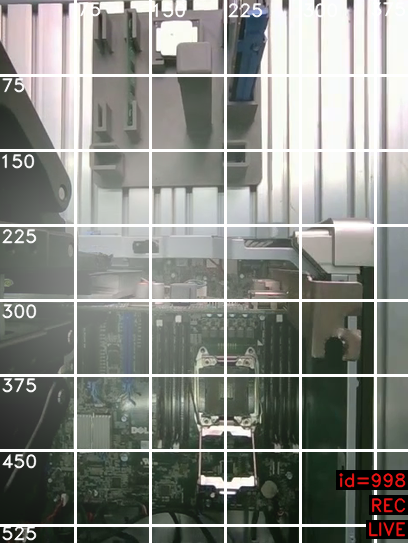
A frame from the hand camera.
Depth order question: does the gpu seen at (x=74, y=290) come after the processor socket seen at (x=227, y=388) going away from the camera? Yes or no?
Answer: No
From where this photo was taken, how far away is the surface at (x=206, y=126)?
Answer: 15.7 in
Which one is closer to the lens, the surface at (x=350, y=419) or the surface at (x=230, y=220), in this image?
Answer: The surface at (x=350, y=419)
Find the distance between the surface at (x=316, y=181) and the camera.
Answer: 16.5 in
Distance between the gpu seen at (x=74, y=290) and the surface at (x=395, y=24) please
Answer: 20.4 in
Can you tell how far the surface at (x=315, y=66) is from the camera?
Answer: 16.6 in
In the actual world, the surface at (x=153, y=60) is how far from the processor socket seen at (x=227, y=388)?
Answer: 15.8 in
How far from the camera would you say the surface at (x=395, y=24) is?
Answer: 16.6 in
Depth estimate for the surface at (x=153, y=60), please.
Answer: 16.0 in
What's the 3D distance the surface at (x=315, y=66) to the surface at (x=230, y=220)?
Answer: 8.7 in
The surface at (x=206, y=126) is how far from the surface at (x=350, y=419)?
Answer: 13.1 in
